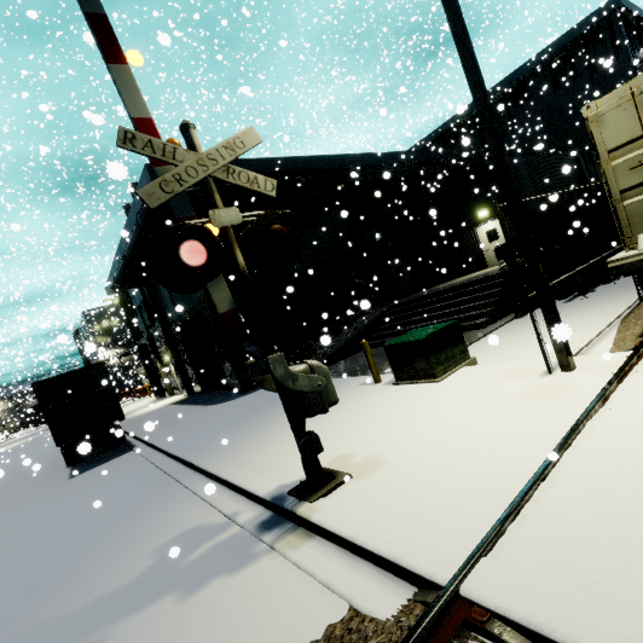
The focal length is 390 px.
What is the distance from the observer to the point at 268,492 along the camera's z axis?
18.7ft

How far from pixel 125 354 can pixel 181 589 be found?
65.9 meters

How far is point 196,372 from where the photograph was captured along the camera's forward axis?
24706 millimetres

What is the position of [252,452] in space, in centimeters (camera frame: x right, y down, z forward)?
(-143, 276, 816)

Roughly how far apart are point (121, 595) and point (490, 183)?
21907 mm

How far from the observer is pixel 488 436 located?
490 centimetres

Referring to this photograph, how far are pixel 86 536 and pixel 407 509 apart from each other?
694 centimetres

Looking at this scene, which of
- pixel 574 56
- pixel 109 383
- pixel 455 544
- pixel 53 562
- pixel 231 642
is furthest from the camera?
pixel 574 56

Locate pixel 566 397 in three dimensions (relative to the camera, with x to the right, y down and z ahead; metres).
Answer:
(3.45, 1.07, 5.21)

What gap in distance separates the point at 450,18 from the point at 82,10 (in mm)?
5066

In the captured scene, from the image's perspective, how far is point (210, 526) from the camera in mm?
6033

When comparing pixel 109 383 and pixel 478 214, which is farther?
pixel 478 214

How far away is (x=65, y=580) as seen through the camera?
6.09m

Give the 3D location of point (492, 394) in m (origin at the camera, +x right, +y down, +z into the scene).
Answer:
(2.89, 1.24, 6.32)

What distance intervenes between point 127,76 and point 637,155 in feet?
25.2

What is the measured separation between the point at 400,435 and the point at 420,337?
2904 mm

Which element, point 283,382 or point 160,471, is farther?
point 160,471

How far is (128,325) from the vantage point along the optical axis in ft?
112

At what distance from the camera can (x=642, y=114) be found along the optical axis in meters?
5.95

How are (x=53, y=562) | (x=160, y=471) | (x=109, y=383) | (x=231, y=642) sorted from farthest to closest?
(x=109, y=383) → (x=160, y=471) → (x=53, y=562) → (x=231, y=642)

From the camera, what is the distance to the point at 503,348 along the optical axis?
9.60 meters

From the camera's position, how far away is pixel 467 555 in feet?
9.85
